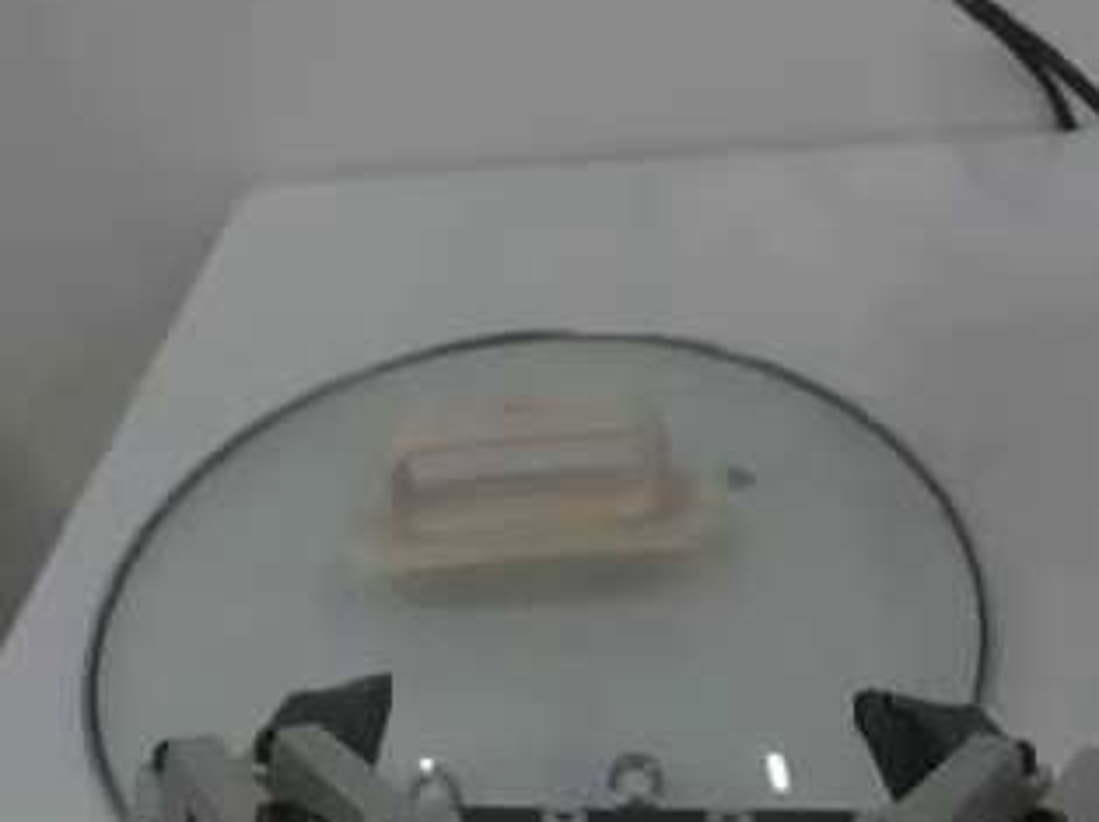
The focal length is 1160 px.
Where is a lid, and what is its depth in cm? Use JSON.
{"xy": [680, 662], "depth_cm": 33.7}
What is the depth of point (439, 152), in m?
0.62
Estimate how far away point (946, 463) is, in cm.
40.7
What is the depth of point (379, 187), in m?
0.62
